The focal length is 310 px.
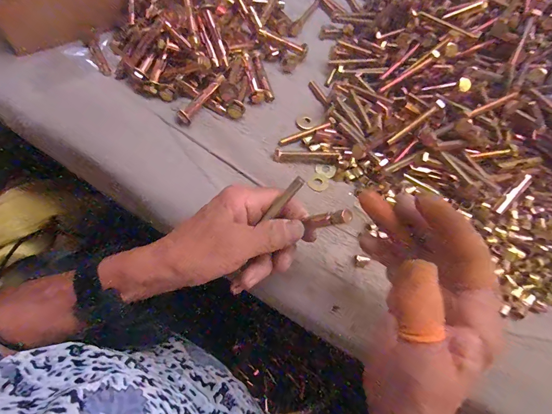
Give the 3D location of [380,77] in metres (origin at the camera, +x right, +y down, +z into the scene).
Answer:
(0.113, -0.143, 0.350)

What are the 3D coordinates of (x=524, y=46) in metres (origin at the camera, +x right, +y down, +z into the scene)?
(0.240, -0.157, 0.325)

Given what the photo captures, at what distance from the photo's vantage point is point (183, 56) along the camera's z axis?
12.40 inches

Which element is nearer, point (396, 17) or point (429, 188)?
point (429, 188)

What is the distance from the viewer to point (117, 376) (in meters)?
0.21

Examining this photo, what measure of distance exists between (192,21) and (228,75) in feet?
0.20

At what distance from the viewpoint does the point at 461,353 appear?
164mm

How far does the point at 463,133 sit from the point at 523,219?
9.3 cm

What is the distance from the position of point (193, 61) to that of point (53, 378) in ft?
0.99

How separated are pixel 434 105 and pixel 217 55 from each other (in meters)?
0.23

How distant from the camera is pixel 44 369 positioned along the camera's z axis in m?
0.20

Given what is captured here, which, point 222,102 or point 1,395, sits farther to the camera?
point 222,102

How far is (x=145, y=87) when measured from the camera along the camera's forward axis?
318mm

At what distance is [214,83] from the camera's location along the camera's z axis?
317 mm

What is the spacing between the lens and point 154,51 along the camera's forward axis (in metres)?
0.32

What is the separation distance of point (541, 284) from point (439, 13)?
0.915 feet

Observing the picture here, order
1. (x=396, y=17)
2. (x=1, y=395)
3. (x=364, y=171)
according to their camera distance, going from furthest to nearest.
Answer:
(x=396, y=17)
(x=364, y=171)
(x=1, y=395)

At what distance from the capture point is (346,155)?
0.32 metres

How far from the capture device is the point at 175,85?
322 mm

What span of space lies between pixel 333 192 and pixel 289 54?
0.586 ft

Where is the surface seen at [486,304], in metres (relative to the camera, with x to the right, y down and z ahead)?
(0.105, 0.049, 0.166)

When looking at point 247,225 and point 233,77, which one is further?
point 233,77

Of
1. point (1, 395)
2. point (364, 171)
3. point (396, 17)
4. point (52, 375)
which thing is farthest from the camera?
point (396, 17)
